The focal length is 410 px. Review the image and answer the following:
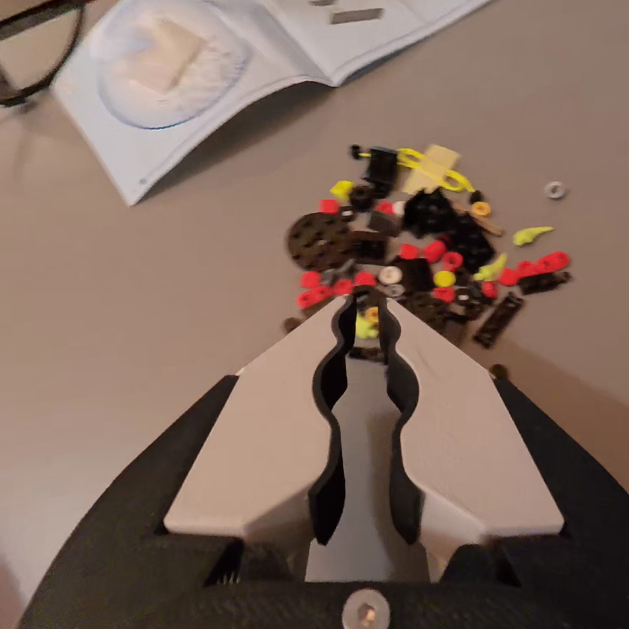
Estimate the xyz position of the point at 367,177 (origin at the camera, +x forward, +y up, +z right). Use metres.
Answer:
(0.202, 0.067, 0.028)

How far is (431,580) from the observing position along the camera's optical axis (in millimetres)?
136

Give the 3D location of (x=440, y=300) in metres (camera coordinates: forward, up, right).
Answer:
(0.171, 0.006, 0.056)

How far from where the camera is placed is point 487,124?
0.212 m

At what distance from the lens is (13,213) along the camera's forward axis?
0.765ft

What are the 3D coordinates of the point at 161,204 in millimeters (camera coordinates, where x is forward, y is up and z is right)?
(222, 55, -74)

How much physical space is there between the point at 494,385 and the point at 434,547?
0.038m

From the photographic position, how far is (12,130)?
25.5 centimetres

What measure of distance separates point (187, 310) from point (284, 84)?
12.5 centimetres

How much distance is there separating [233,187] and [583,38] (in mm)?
219

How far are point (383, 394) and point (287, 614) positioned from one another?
0.124 metres

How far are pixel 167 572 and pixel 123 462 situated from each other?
130 mm

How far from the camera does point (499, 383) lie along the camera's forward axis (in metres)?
0.087

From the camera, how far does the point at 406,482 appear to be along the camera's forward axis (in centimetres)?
7.0

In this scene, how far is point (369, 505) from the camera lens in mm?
152

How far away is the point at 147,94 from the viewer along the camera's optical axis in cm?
23.2

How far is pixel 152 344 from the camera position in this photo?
0.635 feet
